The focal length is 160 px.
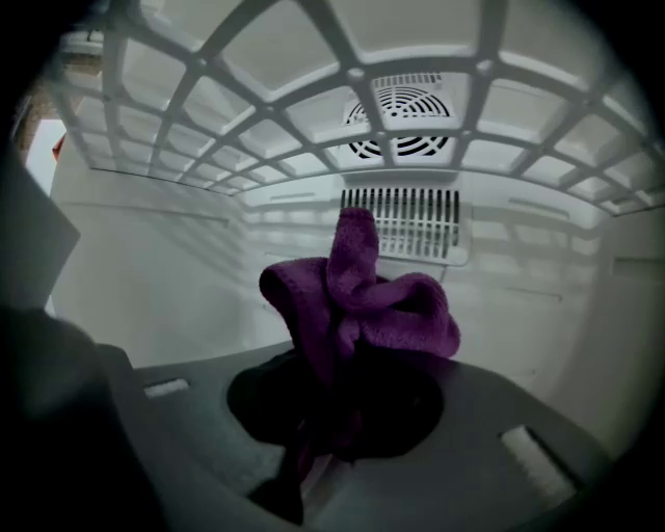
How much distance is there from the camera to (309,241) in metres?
0.134

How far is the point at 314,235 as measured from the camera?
13.2cm

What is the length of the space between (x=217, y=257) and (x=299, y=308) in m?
0.136

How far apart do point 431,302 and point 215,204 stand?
0.211 metres

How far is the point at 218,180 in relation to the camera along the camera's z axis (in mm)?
107

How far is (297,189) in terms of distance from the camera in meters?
0.138

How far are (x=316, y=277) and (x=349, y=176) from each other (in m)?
0.086

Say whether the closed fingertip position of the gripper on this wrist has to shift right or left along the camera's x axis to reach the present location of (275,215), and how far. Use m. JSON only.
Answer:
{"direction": "left", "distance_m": 0.055}

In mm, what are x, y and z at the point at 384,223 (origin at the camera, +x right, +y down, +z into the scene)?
(35, -27, 107)

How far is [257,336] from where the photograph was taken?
0.169 meters

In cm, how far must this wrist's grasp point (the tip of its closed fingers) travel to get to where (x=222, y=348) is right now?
15.3

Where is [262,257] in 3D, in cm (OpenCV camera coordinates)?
(-8.0, -0.6, 16.0)

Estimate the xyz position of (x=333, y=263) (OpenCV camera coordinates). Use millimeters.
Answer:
(-2, 1, 85)

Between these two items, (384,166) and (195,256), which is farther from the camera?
(195,256)

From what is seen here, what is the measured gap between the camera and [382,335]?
0.268 feet

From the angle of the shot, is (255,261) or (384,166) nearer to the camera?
(384,166)

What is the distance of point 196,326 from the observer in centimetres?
12.9

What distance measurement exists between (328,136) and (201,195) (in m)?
0.146

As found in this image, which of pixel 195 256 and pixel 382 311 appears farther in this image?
pixel 195 256

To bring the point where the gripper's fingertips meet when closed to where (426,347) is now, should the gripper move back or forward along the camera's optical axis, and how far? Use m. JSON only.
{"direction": "back", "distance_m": 0.031}

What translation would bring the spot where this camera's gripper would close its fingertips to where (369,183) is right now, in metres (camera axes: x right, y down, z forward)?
(0.032, -0.113, 0.003)

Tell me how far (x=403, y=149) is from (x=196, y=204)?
0.189m

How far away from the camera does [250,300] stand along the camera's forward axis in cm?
17.1

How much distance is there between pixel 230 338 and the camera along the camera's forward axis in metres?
0.165

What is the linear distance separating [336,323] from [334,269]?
33mm
